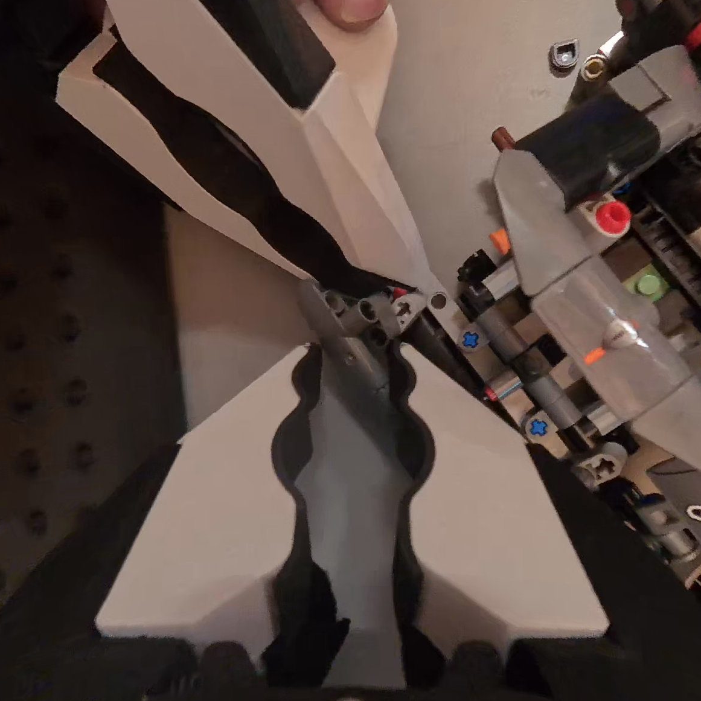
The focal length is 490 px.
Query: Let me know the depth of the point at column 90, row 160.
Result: 17.3 centimetres.
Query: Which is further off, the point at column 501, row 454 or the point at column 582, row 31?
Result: The point at column 582, row 31.
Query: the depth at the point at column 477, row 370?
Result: 14.0 centimetres.
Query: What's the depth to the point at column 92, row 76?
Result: 12.0 centimetres.
